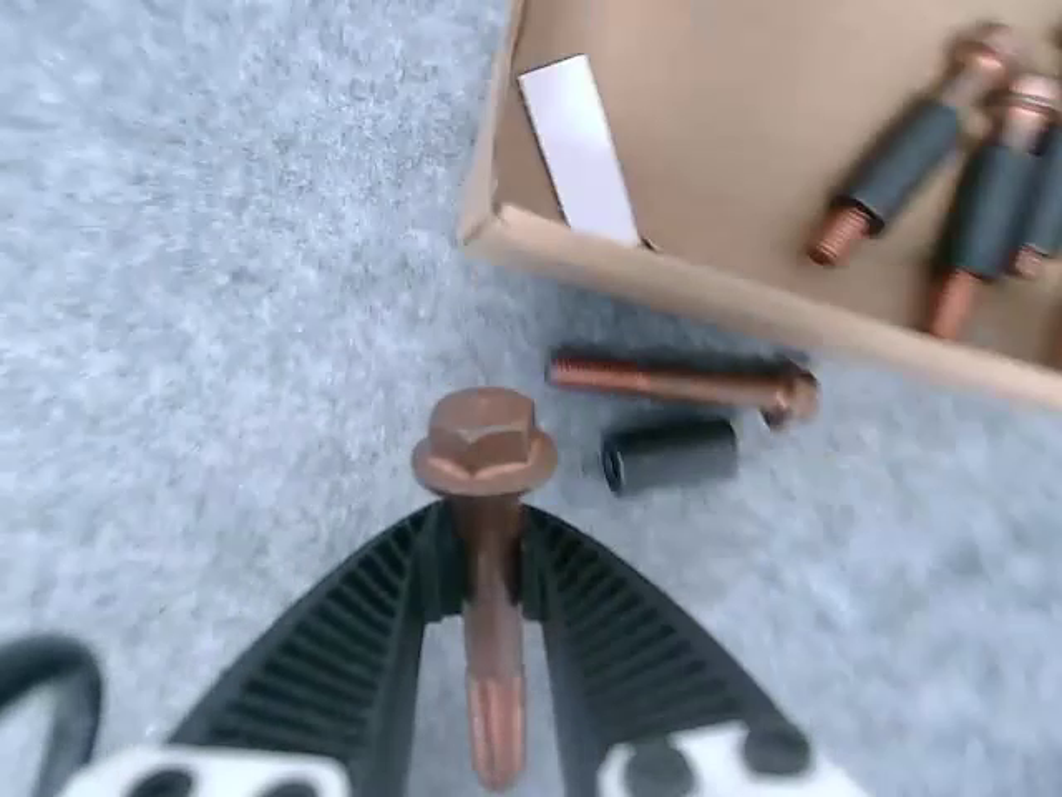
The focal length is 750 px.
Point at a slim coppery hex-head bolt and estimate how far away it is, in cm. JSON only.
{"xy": [787, 394], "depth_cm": 20.6}
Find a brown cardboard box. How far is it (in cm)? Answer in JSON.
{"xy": [742, 103], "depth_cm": 20.4}
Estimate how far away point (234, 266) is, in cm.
19.0
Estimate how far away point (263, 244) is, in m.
0.190
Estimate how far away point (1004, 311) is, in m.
0.228
